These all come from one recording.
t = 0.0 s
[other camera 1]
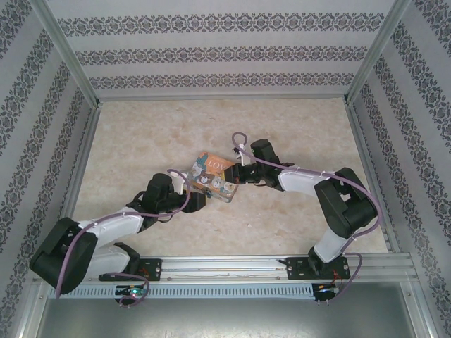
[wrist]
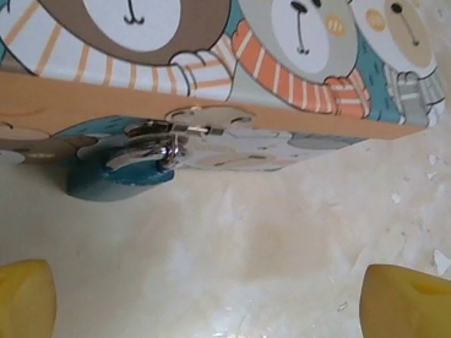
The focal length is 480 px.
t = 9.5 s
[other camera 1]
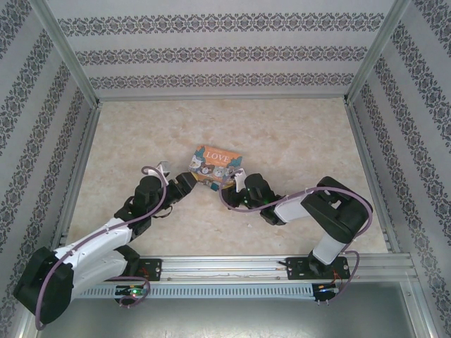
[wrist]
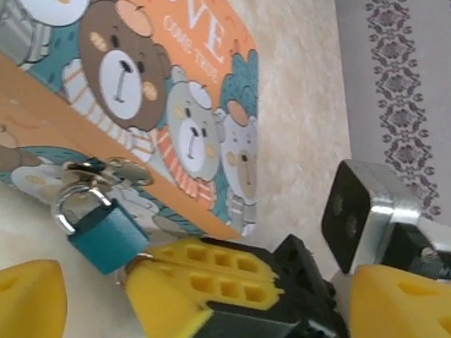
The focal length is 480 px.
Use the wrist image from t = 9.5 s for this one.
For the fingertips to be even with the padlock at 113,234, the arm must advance eight centimetres.
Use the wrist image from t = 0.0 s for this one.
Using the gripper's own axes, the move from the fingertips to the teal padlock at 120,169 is two centimetres left, zero centimetres up and four centimetres forward.
